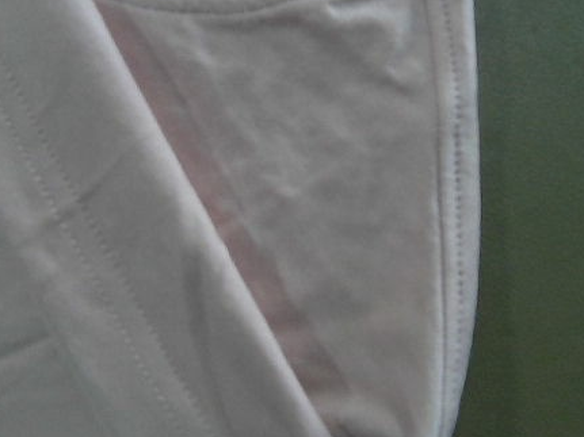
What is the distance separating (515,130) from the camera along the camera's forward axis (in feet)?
0.496

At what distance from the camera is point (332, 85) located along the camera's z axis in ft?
0.500

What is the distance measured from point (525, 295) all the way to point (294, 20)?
88 millimetres

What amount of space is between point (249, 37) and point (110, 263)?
2.55 inches

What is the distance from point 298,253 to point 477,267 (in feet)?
0.142

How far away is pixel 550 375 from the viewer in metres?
0.150

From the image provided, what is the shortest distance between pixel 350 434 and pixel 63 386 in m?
0.069

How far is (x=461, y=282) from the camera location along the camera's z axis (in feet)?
0.487

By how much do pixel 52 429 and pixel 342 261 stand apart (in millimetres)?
80

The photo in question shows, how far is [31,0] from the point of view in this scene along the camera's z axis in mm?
153

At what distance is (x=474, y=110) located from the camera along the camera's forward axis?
5.90 inches

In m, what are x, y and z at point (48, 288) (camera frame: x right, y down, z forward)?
(-0.058, 0.017, 0.153)

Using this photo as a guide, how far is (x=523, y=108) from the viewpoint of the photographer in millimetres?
151

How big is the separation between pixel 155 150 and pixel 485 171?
8.0 cm

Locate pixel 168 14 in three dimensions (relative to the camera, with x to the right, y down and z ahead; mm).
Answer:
(-31, -52, 157)

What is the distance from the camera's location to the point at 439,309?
14.8 cm

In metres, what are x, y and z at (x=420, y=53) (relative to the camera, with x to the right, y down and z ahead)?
(0.031, -0.040, 0.150)

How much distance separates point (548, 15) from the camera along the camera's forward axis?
0.151 meters
